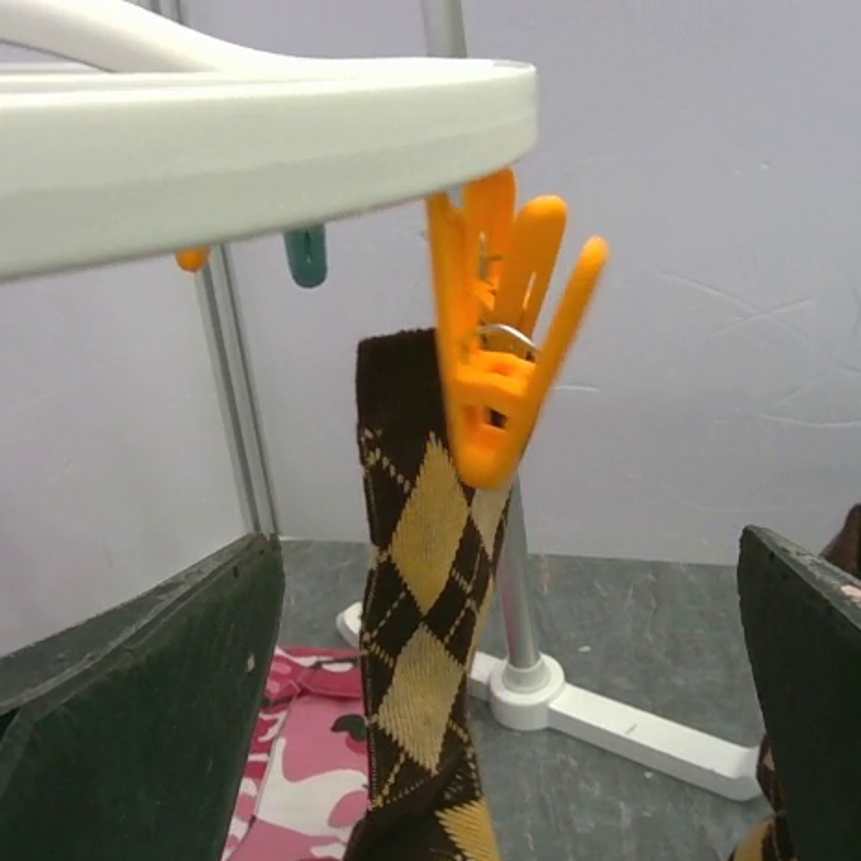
> Is the target, the sock seen at (x=421, y=837), left or right of where the fingers are?
Left
> How far do the fingertips need to slide left or right to match up with the orange clothespin seen at (x=474, y=319)? Report lengths in millimetres.
7 mm to the left
> How far ahead of the fingertips is the orange clothespin seen at (x=474, y=319), measured along the gripper's pointing direction? Report lengths in millimetres.
46 mm
